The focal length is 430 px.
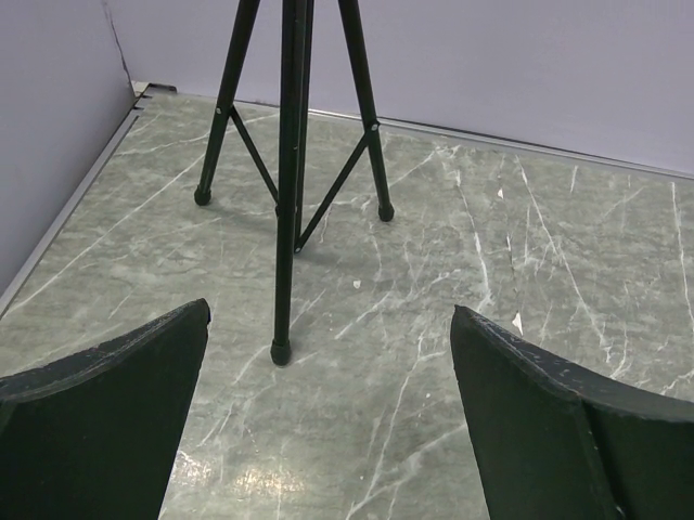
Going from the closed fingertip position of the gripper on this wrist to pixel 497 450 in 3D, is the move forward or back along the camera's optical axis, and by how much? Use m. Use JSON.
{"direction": "back", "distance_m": 0.046}

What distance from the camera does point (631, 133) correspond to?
62.0 cm

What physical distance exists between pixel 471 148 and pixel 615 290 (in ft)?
0.88

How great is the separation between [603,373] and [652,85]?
40.2 centimetres

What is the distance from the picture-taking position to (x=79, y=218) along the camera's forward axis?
0.47 m

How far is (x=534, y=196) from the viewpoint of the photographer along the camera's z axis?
57.2cm

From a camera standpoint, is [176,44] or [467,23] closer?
[467,23]

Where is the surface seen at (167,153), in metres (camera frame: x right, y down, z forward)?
(-0.228, -0.140, 0.540)

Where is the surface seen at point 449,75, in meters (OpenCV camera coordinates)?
(0.145, -0.262, 0.590)

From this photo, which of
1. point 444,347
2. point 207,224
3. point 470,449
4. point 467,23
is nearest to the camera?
point 470,449

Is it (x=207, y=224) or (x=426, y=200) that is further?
(x=426, y=200)

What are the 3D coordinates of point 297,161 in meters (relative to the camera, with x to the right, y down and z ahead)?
(-0.032, -0.068, 0.288)

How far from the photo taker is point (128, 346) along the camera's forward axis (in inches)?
3.96

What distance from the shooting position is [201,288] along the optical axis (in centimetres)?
43.2

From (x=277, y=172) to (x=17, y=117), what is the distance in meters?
0.27

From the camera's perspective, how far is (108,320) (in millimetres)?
400

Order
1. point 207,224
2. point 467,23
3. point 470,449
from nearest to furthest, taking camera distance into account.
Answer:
point 470,449
point 207,224
point 467,23

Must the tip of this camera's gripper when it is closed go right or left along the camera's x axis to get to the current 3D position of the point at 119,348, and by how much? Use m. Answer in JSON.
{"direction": "left", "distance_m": 0.047}

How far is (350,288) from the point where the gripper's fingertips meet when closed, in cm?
30.4

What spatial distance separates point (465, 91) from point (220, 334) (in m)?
0.47

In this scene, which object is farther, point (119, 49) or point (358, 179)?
point (119, 49)

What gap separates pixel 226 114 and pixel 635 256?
51.2cm

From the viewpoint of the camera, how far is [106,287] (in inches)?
16.55

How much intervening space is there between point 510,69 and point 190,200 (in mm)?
454

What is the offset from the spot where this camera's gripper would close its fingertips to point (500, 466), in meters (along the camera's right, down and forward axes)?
(0.043, 0.031, -0.049)

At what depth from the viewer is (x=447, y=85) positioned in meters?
0.60

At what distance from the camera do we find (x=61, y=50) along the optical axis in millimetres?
478
